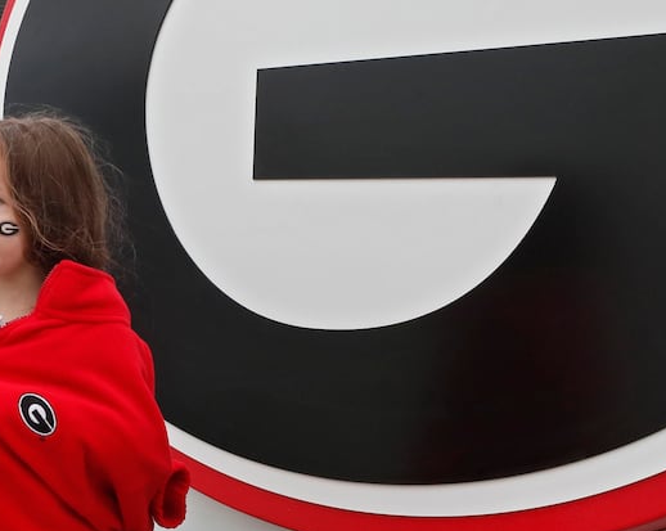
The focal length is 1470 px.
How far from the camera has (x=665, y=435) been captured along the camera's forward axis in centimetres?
230

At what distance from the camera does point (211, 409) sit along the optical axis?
299 centimetres

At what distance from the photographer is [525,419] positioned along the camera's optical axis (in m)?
2.48

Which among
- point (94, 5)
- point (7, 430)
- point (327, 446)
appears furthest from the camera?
point (94, 5)

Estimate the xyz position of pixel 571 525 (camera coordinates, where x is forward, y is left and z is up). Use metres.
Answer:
(2.40, -0.38, -0.42)

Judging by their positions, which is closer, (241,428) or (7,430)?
(7,430)

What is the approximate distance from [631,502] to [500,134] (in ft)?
2.18

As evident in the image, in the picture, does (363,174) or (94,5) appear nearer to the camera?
(363,174)

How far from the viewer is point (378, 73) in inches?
109

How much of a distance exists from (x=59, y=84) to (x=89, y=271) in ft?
3.48

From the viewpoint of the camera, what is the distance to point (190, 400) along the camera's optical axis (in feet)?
9.98

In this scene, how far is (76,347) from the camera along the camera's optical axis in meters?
2.37

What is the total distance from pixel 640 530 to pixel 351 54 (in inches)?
41.0

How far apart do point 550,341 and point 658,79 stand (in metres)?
0.45

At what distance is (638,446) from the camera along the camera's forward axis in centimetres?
233

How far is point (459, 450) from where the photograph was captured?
2.57 m

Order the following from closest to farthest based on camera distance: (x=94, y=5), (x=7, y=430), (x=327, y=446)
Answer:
1. (x=7, y=430)
2. (x=327, y=446)
3. (x=94, y=5)

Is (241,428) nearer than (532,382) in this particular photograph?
No

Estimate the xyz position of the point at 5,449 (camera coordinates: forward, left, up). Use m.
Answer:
(2.30, 0.52, -0.29)

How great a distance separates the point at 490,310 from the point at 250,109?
73 cm

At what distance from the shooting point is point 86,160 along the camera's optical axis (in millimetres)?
2515

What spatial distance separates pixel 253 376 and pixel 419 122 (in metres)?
0.61

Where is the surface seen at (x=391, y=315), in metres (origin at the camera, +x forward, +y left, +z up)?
(2.70, -0.11, -0.09)
